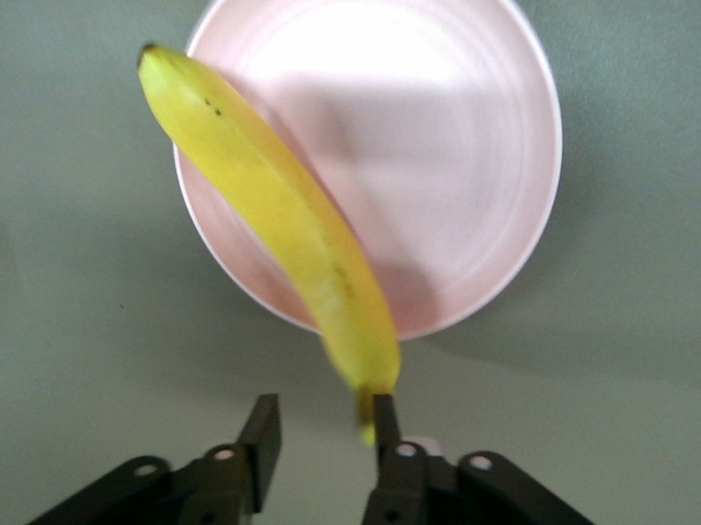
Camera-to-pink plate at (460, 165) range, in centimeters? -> 20.9cm
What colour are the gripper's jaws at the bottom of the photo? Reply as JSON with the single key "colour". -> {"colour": "black"}
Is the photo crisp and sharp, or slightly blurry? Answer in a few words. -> Slightly blurry
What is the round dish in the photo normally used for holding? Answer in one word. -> Food
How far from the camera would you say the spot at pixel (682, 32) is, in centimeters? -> 17.3cm
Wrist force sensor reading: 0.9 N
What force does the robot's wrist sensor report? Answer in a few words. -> 0.9 N
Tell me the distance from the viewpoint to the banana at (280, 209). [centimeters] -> 17.7cm
